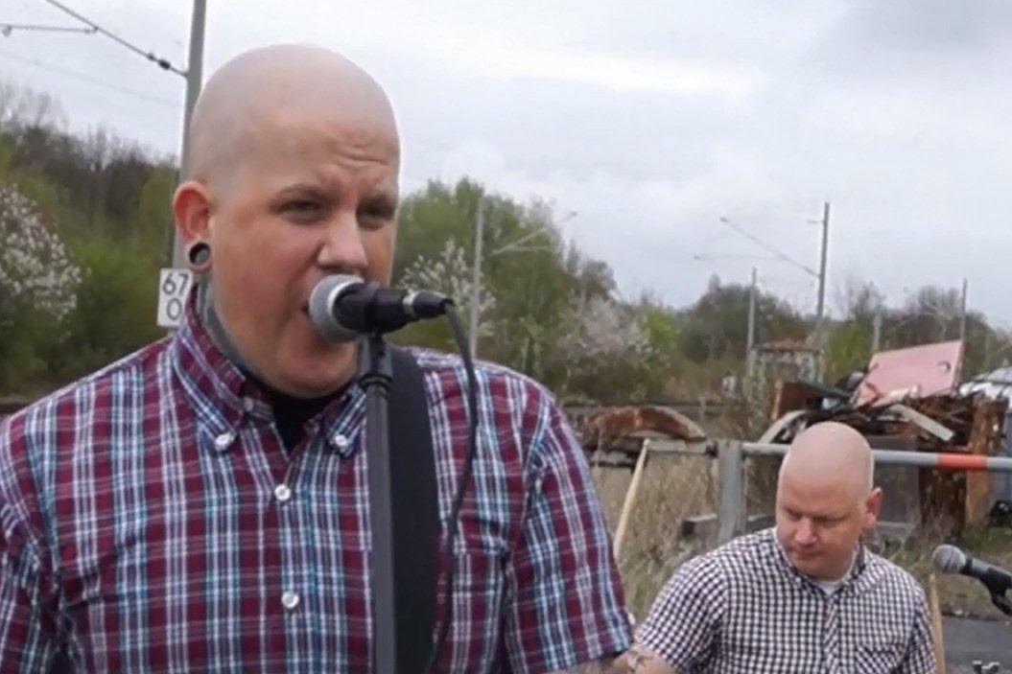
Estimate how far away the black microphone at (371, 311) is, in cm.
198.2
